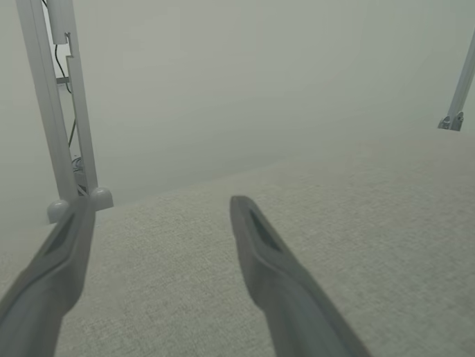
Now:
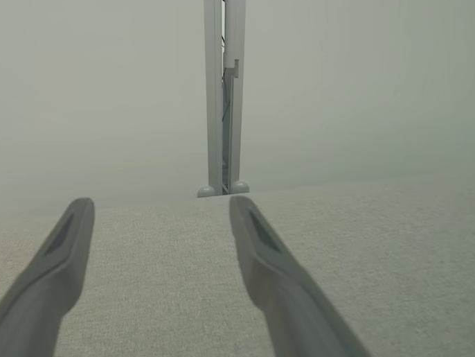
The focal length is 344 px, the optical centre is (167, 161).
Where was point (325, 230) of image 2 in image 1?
[196, 268]
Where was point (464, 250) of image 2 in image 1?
[372, 263]
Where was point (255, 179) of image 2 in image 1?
[116, 183]
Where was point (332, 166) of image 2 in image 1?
[197, 156]
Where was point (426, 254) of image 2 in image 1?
[331, 281]
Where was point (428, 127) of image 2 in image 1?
[283, 103]
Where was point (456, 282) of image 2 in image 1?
[383, 327]
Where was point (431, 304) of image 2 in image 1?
out of view
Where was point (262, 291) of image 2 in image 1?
on the gripper
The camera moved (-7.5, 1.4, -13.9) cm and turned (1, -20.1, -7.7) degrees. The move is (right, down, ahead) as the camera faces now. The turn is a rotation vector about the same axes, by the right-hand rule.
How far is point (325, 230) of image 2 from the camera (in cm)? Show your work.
Same point in image 1: (196, 268)
Lens distortion: small
Without the rotation = (196, 268) rotated by (-1, 20.1, 7.7) degrees = (310, 297)
Shift in y = 297 - 230 = 67 px
Pixels from centre = 297 - 161 = 136 px
Depth = (focal length × move down - pixels from centre × move ahead) / shift = (344 × 1.4 - 136 × (-13.9)) / 67 = (481.6 - (-1890.4)) / 67 = 2372 / 67 = 35.4 cm
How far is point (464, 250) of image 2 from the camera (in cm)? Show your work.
Same point in image 1: (372, 263)
Lens distortion: too large to triangulate
Estimated depth ≈ 30.9 cm
